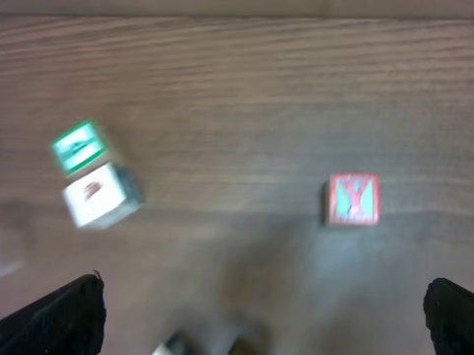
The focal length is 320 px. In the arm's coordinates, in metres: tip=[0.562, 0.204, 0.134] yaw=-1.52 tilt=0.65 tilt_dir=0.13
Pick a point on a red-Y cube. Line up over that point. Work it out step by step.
Red-Y cube: pixel (353, 186)
Spot straight below the gripper: (283, 266)
Gap right in the picture: about 0.044 m
Gap up in the picture: about 0.050 m
Picture right, in the arm's axes = (cos(yaw), sin(yaw)) = (cos(-1.52), sin(-1.52)) = (0.051, -0.999)
Picture up, in the arm's axes = (-sin(yaw), cos(yaw)) = (0.999, 0.051)
Move = gap right * picture right + gap up * picture up = 0.044 * (0.051, -0.999) + 0.050 * (0.999, 0.051) = (0.052, -0.041) m
Target = tip + move = (0.562, 0.204) + (0.052, -0.041) = (0.614, 0.163) m
Length of the move = sqrt(0.052^2 + (-0.041)^2) = 0.066 m
Lined up before moving (within 0.02 m)? 0.066 >= 0.02, so no
